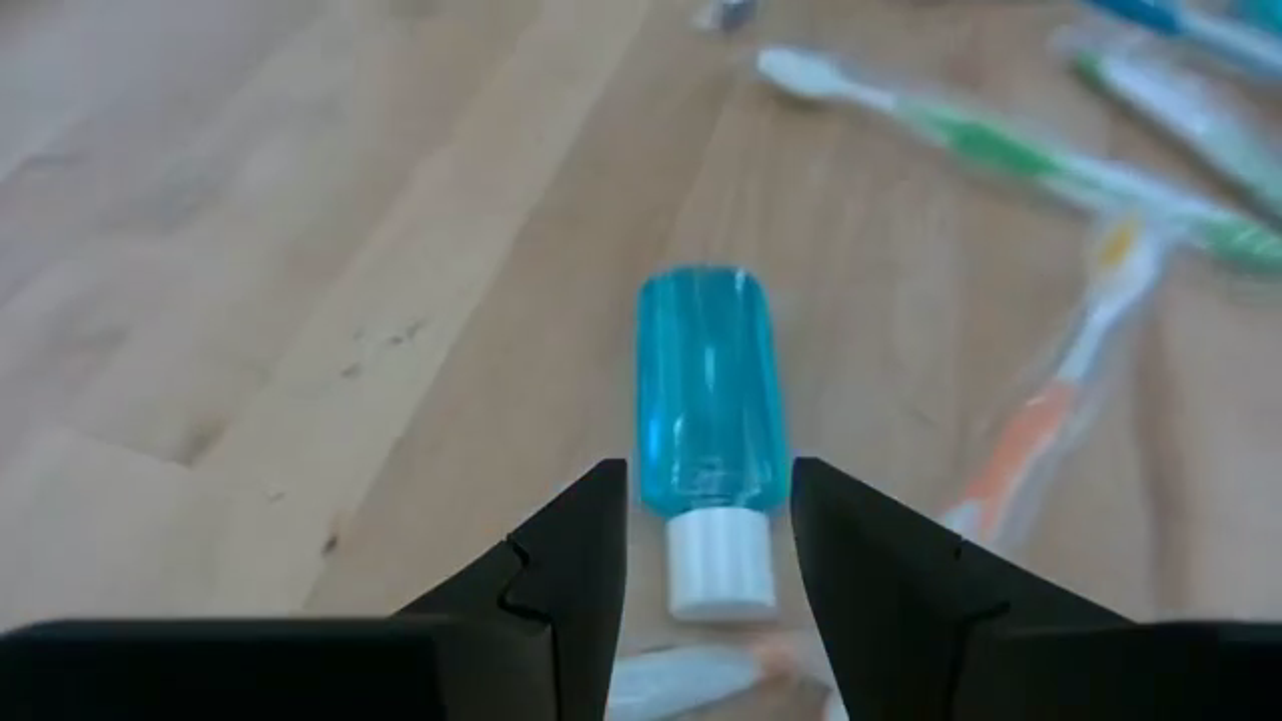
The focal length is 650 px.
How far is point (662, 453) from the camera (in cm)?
14.5
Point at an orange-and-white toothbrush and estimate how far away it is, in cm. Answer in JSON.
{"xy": [990, 517], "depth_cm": 14.8}
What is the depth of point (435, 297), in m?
0.195
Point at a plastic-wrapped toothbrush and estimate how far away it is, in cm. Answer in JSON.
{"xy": [1096, 183], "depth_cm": 22.0}
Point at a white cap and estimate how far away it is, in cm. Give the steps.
Pixel: (718, 537)
Endpoints: (718, 509), (723, 621)
Size in pixels = √((723 - 718)² + (621 - 509)²) = 112 px
Real size ≈ 2.3 cm
Distance = focal length × real size / size in pixels = 650 × 2.3 / 112 = 13.3 cm
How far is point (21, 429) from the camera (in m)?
0.171
